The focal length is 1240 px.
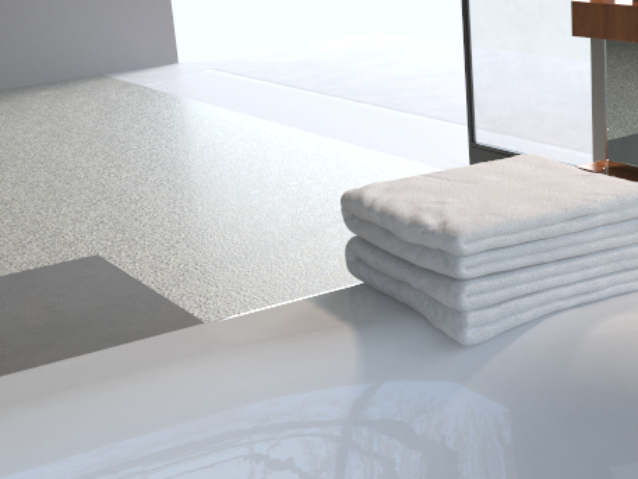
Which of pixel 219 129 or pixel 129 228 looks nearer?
pixel 129 228

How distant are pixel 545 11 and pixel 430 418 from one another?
16.9 ft

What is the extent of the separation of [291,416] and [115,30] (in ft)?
20.6

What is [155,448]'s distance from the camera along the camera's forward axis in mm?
1354

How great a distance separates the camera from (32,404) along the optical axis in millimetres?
1360

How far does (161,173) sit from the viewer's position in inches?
186

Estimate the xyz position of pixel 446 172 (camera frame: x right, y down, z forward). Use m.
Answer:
(0.17, -0.09, 1.68)

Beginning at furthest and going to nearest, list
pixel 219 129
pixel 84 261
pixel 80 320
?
pixel 219 129 > pixel 84 261 > pixel 80 320

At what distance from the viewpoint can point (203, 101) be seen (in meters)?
6.23

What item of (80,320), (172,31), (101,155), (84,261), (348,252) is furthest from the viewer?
(172,31)

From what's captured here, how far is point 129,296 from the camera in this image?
3320mm

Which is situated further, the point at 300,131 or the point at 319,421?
the point at 300,131

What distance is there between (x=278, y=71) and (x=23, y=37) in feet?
4.87

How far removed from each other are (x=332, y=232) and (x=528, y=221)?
7.63 ft

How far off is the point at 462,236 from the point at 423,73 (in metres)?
5.22

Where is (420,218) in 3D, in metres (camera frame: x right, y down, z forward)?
(0.12, -0.02, 1.47)

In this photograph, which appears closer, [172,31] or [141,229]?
[141,229]

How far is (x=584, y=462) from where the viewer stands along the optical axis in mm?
1395

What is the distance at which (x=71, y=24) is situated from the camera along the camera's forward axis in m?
7.29

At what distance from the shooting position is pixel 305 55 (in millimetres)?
7562

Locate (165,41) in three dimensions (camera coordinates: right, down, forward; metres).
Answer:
(-0.93, -1.20, 7.59)

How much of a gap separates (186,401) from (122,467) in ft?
0.34

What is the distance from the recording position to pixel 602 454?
138 centimetres
